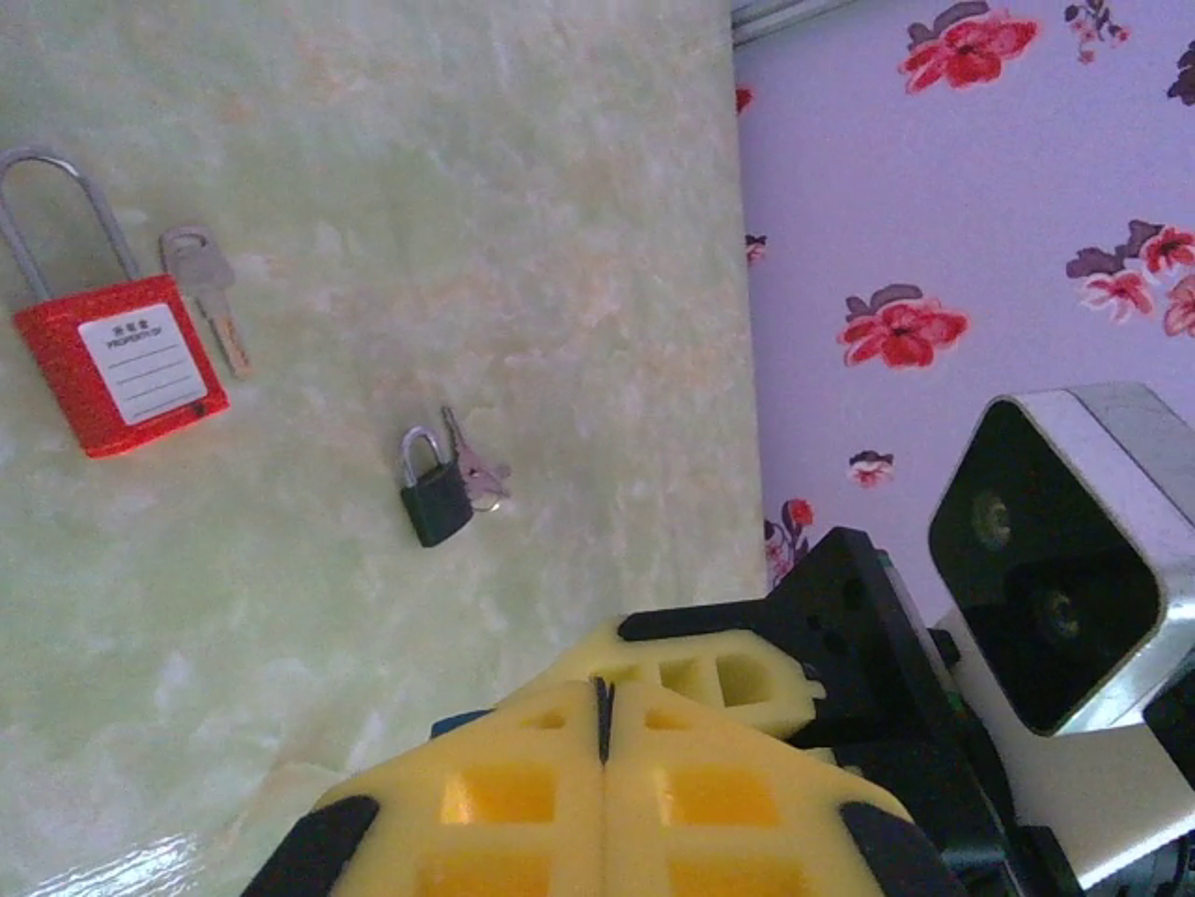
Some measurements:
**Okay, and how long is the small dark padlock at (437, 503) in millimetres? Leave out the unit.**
50

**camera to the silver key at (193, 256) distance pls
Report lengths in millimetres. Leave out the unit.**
250

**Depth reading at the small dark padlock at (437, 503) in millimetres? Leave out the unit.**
327

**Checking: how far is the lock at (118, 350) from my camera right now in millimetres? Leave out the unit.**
209

